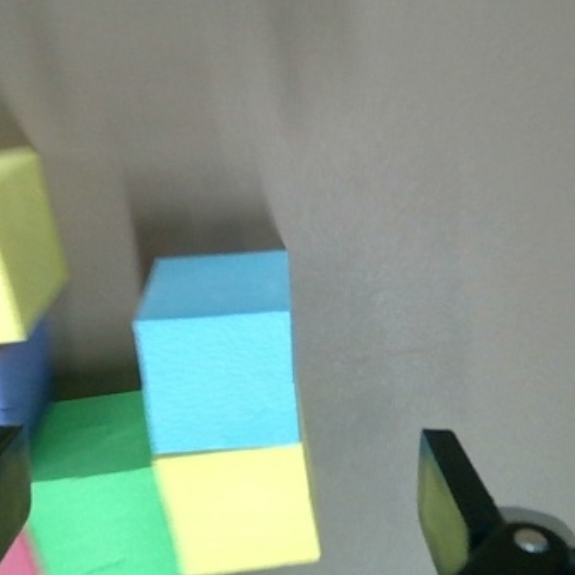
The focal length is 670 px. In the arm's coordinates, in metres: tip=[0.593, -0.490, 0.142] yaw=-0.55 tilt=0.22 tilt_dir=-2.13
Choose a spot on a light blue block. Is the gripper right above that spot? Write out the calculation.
Light blue block: pixel (213, 320)
Where the gripper would land: (235, 336)
Gap right in the image ≈ -0.008 m
Gap up in the image ≈ 0.007 m
Image right, in the arm's axes = (cos(yaw), sin(yaw)) = (cos(-0.55), sin(-0.55)) = (0.853, -0.523)
Image up, in the arm's axes = (-sin(yaw), cos(yaw)) = (0.523, 0.853)
Move = gap right · image right + gap up · image up = -0.008 · (0.853, -0.523) + 0.007 · (0.523, 0.853) = (-0.003, 0.010) m
Goal = tip + move = (0.593, -0.490) + (-0.003, 0.010) = (0.590, -0.480) m
Distance to move = √((-0.003)² + 0.010²) = 0.010 m
Lined up (within 0.02 m)? 0.010 < 0.02, so yes
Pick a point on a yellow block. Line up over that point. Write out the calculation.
Yellow block: pixel (238, 509)
Where the gripper would land: (235, 336)
Gap right in the image ≈ -0.002 m
Gap up in the image ≈ -0.075 m
Image right, in the arm's axes = (cos(yaw), sin(yaw)) = (cos(-0.55), sin(-0.55)) = (0.853, -0.523)
Image up, in the arm's axes = (-sin(yaw), cos(yaw)) = (0.523, 0.853)
Move = gap right · image right + gap up · image up = -0.002 · (0.853, -0.523) + (-0.075) · (0.523, 0.853) = (-0.041, -0.063) m
Goal = tip + move = (0.593, -0.490) + (-0.041, -0.063) = (0.552, -0.553) m
Distance to move = √((-0.041)² + (-0.063)²) = 0.075 m
Lined up already (within 0.02 m)? 0.075 ≥ 0.02, so no
